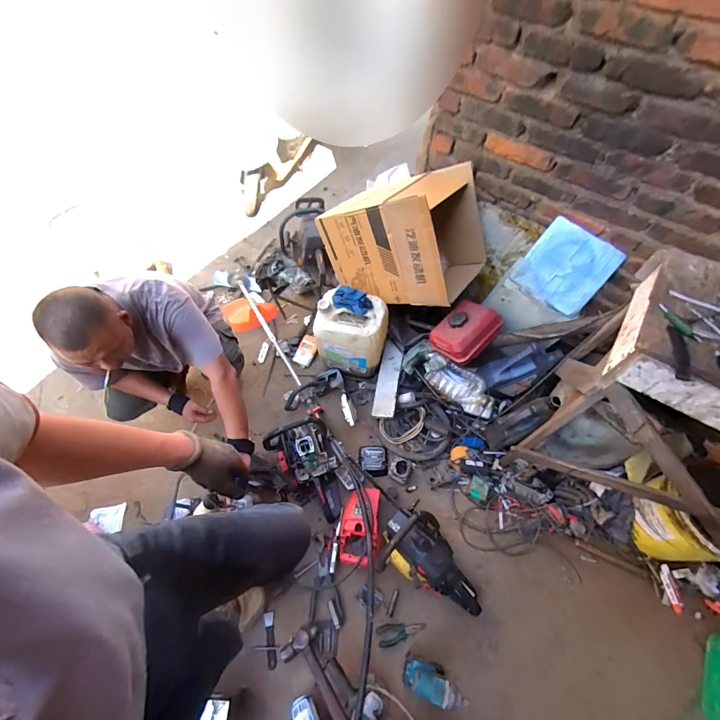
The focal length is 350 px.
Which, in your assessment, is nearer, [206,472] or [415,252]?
[206,472]

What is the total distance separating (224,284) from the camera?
2.337 meters

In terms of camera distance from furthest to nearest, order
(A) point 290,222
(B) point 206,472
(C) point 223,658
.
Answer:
(A) point 290,222, (C) point 223,658, (B) point 206,472

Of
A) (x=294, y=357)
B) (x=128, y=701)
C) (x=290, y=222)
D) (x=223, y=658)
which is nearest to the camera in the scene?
(x=128, y=701)

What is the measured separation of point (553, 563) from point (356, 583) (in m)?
0.688

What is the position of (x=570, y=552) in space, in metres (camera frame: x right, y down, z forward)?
(0.737, 0.675, 1.218)

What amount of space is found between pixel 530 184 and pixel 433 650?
156.1 cm

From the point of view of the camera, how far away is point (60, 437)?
1.423 ft

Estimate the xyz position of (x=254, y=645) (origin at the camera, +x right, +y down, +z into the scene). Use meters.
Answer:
(-0.335, 0.911, 1.108)

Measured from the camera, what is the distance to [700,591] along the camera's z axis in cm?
117.3

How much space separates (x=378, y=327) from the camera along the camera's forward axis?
132.3 cm

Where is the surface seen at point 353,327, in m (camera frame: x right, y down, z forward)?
(-0.026, -0.123, 1.337)

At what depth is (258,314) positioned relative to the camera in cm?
209.5

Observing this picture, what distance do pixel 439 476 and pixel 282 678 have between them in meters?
0.807

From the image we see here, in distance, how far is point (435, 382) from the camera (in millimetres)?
1458

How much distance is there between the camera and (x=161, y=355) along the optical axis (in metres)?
1.302

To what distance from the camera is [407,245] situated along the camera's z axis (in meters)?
1.176

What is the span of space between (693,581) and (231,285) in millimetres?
2584

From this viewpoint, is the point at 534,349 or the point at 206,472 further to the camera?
the point at 534,349

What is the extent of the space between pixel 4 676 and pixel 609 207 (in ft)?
4.880

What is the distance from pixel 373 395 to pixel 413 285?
52.6 centimetres

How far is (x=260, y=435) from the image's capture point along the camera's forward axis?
165.6 centimetres

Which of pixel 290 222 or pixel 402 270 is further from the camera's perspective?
pixel 290 222
